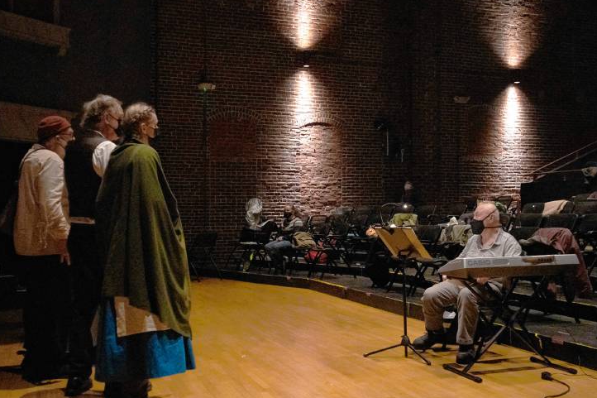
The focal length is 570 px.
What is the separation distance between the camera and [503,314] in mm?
4740

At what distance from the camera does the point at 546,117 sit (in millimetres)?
12073

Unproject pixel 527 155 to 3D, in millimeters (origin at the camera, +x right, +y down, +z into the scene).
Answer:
(4769, -914, 11907)

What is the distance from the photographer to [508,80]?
11826mm

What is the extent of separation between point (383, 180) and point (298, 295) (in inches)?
183

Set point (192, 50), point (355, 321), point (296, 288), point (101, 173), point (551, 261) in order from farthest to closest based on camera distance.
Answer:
point (192, 50)
point (296, 288)
point (355, 321)
point (551, 261)
point (101, 173)

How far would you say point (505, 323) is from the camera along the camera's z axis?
396 centimetres

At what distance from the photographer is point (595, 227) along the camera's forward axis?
20.1 ft

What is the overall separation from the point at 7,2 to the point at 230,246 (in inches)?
201

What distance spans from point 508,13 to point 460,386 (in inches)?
407

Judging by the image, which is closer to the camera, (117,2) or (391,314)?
(391,314)

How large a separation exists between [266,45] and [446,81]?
11.9ft

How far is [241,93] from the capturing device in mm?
10367

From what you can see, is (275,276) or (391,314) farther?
(275,276)

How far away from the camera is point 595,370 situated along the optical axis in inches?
148

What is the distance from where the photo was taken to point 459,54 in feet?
37.5

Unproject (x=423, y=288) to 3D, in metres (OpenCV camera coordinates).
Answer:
(1.48, 1.06, 6.77)

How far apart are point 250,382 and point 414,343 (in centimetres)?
141

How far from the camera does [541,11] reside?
12097mm

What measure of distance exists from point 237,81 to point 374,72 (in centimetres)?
276

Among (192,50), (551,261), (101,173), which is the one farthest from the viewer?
(192,50)

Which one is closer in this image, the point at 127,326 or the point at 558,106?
the point at 127,326

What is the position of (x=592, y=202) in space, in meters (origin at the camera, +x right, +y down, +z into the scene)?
(3.52, 0.04, 6.84)
